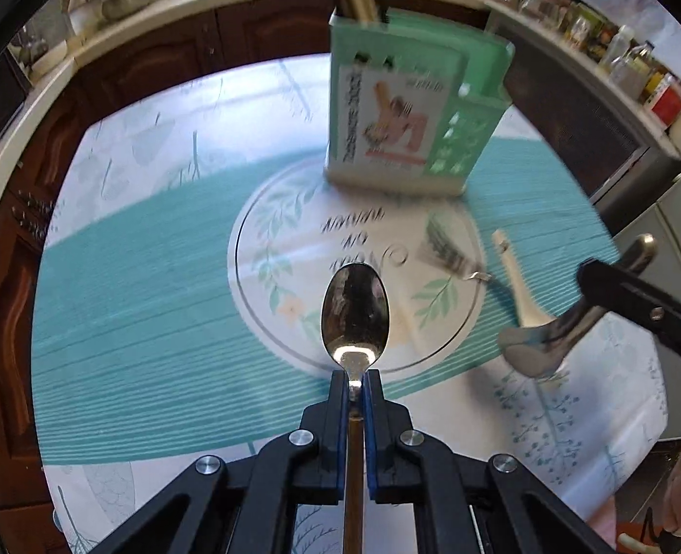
1. Can you see the brown handle? Return JSON.
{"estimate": true}
2. does the surface at (439, 422) exceed 300mm in distance from the camera
Return JSON.
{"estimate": false}
